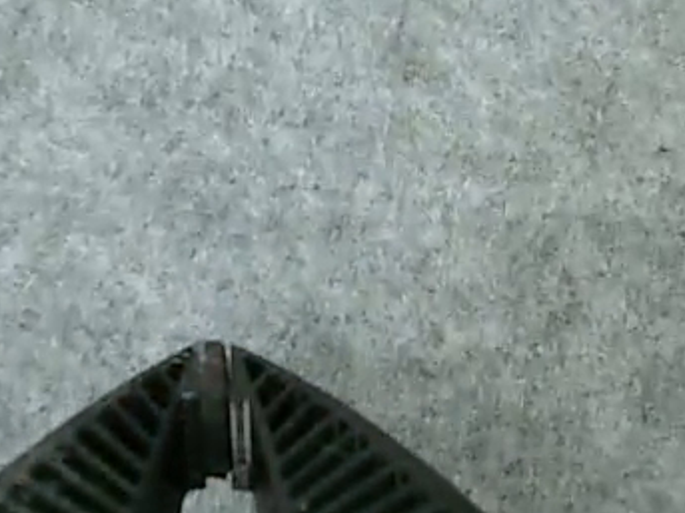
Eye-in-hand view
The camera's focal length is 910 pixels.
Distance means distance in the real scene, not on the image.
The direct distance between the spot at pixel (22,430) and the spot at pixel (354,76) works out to 8.4 cm.
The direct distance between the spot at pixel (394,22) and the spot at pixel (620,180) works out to 5.0 cm.
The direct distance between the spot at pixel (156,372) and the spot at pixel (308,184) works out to 5.3 cm.
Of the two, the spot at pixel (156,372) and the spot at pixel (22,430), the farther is the spot at pixel (22,430).
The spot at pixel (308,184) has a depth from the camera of 16.0 cm.
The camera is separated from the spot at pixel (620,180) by 17.1 cm.
